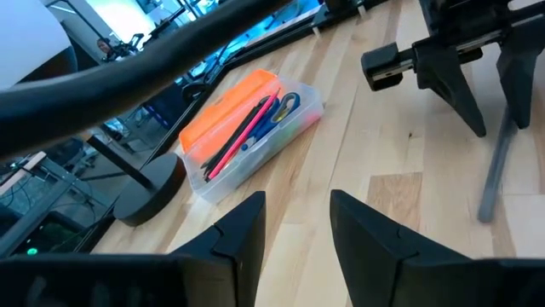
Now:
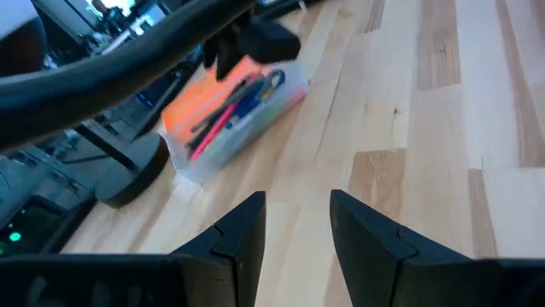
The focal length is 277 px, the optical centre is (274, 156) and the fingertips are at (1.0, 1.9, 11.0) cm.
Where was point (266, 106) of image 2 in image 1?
[281, 128]
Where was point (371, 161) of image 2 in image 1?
[387, 185]
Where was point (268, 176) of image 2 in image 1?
[283, 198]
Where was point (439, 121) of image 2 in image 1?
[456, 145]
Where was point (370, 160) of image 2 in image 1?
[385, 184]
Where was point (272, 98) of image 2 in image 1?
[287, 121]
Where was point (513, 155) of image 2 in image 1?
[532, 182]
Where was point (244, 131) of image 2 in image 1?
[260, 153]
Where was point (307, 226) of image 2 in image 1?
[323, 249]
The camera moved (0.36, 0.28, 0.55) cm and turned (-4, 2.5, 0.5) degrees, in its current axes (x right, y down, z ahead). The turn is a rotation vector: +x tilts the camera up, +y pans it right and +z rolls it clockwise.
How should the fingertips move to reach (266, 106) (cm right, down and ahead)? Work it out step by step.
Match in image 1: (281, 128)
Lens distortion: small
Corrected for the turn = (281, 128) rotated by (4, -2.5, -0.5) degrees = (269, 108)
Disparity in x = 269 - 266 = 3 px, too small to triangulate
Depth by eye: about 35.4 cm
Right of the camera = (x - centre x) * depth / focal length = (266 - 274) * 35.4 / 277 = -1.0 cm
Down from the camera = (y - centre y) * depth / focal length = (106 - 156) * 35.4 / 277 = -6.4 cm
Offset = (right, down, depth) - fingertips = (-1.0, -6.4, 35.4) - (1.0, 1.9, 11.0) = (-2.0, -8.3, 24.4) cm
Between the fingers? no
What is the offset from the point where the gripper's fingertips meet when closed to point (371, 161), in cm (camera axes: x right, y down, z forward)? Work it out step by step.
Match in image 1: (387, 185)
Lens distortion: small
Corrected for the turn = (387, 185) rotated by (4, -2.5, -0.5) degrees = (373, 164)
Disparity in y = 164 - 161 = 3 px, too small to triangulate
Depth by eye: about 25.5 cm
Right of the camera = (x - centre x) * depth / focal length = (371 - 274) * 25.5 / 277 = 8.9 cm
Down from the camera = (y - centre y) * depth / focal length = (161 - 156) * 25.5 / 277 = 0.5 cm
Offset = (right, down, depth) - fingertips = (8.9, 0.5, 25.5) - (1.0, 1.9, 11.0) = (7.9, -1.4, 14.5) cm
Between the fingers? no
